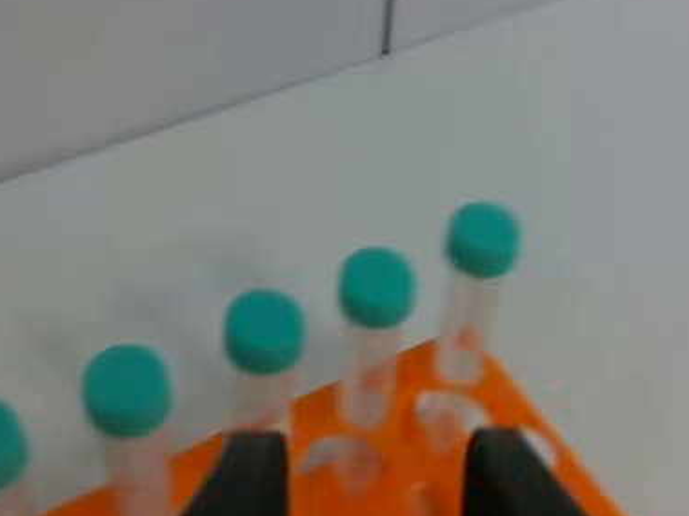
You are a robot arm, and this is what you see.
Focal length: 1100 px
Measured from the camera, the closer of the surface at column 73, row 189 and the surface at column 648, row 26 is the surface at column 73, row 189.
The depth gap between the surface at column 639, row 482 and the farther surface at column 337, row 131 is 13.9 cm.
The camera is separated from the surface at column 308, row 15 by 52.1 cm.
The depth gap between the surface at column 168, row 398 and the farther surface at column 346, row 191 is 22.8 cm.
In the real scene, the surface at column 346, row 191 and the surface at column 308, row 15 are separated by 9.2 cm, point to point.
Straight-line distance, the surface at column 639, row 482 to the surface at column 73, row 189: 26.1 cm.
